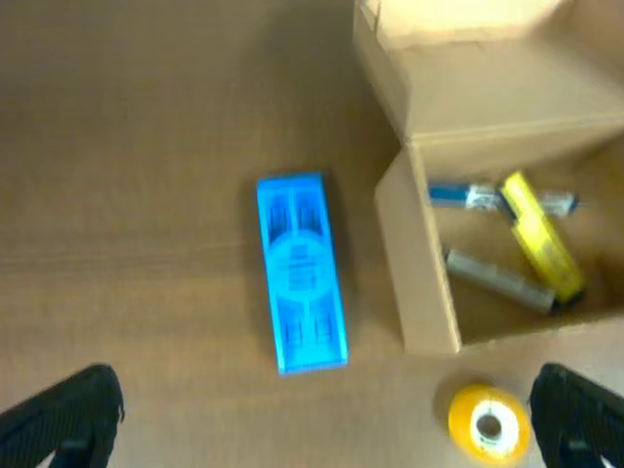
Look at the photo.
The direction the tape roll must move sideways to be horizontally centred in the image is left.
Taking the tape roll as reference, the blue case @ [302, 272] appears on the left side in the photo.
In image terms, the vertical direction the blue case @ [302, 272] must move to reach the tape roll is down.
